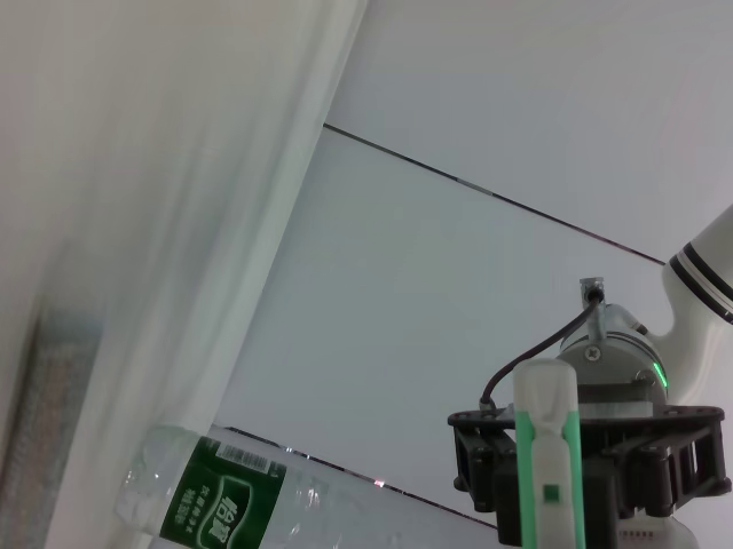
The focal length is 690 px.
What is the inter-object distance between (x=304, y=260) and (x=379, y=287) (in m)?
0.097

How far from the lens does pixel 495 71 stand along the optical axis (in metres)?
0.756

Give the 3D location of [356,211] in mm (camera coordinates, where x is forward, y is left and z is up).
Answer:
(815, 21, 77)

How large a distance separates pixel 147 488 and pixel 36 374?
23.2cm

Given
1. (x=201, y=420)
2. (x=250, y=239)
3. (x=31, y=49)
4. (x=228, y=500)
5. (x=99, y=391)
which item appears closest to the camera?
(x=31, y=49)

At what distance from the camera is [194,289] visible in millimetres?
362

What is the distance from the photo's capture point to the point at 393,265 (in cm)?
82.8

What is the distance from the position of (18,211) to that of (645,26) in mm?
743

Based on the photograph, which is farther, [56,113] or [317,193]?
[317,193]

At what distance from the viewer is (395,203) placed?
2.655 ft

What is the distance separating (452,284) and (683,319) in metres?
0.446

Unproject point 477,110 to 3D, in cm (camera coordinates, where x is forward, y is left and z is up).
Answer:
(77.2, -11.4, 18.5)

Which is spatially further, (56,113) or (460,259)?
(460,259)

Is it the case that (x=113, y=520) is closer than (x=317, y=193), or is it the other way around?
(x=113, y=520)

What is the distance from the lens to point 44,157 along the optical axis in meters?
0.138

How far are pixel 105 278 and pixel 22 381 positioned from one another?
45 mm

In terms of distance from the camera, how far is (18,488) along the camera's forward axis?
17.8 cm

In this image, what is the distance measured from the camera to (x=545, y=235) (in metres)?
0.807

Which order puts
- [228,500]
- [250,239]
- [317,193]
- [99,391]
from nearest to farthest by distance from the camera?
[99,391]
[228,500]
[250,239]
[317,193]

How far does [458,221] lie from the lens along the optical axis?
809mm

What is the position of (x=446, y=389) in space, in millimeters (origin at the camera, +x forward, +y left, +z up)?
(863, -89, -141)

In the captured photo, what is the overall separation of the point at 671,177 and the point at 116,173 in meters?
0.721

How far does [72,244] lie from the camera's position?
0.557 feet
